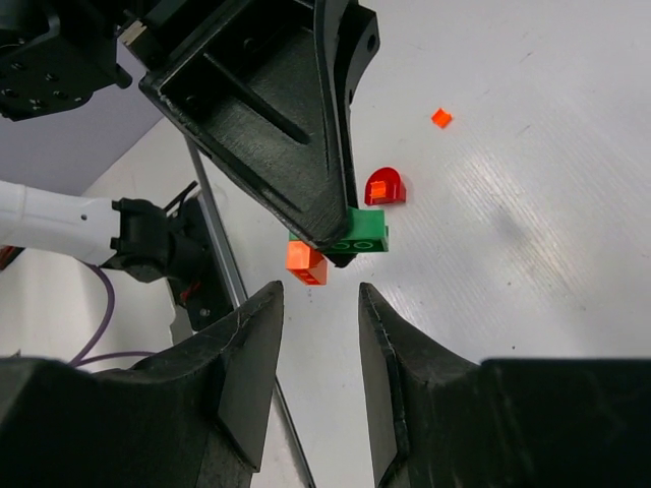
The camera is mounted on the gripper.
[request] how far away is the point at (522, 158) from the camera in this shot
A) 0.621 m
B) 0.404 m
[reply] B)
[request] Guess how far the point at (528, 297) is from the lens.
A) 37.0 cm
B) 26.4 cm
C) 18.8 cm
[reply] A)
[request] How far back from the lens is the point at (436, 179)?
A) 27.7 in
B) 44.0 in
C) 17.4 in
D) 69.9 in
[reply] C)
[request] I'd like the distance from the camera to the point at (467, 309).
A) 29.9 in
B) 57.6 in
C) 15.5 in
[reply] C)
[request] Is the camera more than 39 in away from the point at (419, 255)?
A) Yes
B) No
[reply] B)
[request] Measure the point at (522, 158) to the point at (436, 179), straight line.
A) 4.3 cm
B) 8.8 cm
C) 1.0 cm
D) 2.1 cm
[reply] B)
